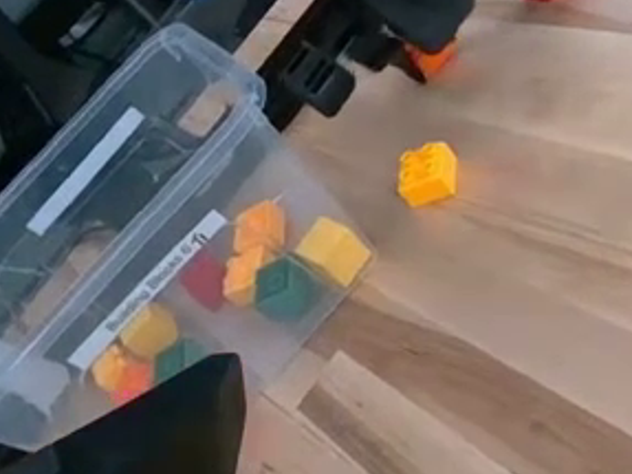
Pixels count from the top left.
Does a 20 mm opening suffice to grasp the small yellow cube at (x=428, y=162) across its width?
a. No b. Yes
a.
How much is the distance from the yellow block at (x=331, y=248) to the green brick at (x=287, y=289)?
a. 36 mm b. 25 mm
a.
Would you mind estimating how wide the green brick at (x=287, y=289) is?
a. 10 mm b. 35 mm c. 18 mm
b.
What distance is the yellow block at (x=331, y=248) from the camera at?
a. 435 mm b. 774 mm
a.
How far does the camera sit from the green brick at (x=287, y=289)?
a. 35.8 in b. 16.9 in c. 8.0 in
b.
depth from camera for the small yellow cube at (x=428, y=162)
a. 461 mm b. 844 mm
a.
